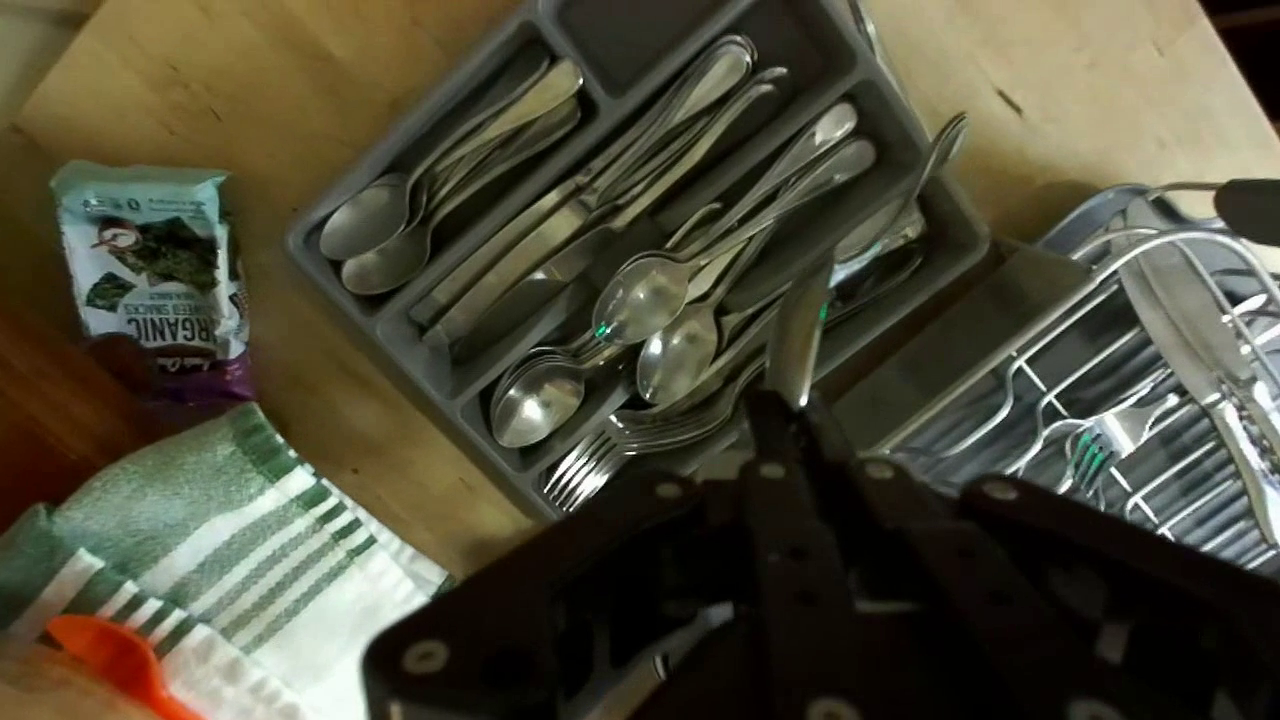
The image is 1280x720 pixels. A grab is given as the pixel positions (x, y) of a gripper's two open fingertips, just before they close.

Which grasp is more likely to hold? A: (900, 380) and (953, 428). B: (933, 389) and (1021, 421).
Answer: B

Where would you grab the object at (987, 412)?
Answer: [[957, 388], [1005, 424]]

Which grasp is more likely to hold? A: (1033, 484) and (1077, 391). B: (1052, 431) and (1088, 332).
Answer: A

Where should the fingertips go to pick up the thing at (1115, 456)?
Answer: [[1045, 498], [1093, 384]]

